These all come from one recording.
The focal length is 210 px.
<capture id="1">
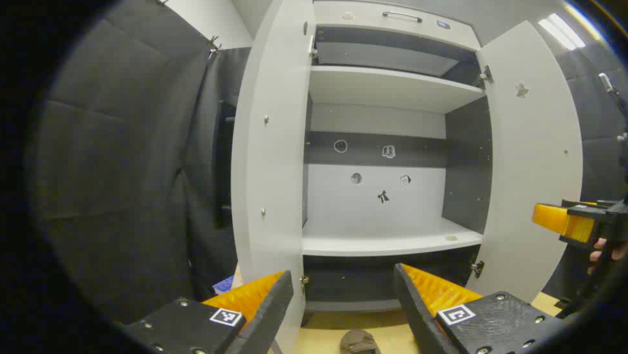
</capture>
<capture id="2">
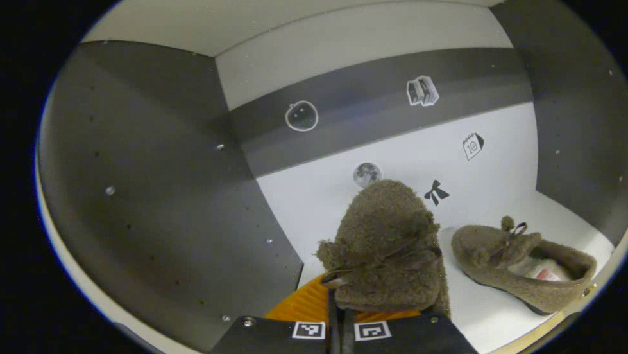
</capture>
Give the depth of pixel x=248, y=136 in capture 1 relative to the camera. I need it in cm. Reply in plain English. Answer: Pixel x=248, y=136 in capture 1 is at a depth of 16.1 cm.
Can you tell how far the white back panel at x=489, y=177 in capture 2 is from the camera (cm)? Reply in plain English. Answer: From where the picture was taken, the white back panel at x=489, y=177 in capture 2 is about 19.7 cm away.
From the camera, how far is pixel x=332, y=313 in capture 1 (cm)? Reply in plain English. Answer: The z-distance from the camera to pixel x=332, y=313 in capture 1 is 41.7 cm.
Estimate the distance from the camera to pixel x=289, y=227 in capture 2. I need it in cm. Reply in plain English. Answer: Looking through the camera, pixel x=289, y=227 in capture 2 is about 24.7 cm away.
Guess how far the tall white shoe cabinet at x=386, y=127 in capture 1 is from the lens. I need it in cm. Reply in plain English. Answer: The tall white shoe cabinet at x=386, y=127 in capture 1 sits 63.9 cm from the camera.
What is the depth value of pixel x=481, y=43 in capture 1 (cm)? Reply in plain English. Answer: The camera depth at pixel x=481, y=43 in capture 1 is 35.6 cm.
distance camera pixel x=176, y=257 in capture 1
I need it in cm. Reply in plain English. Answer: Looking through the camera, pixel x=176, y=257 in capture 1 is about 79.5 cm away.
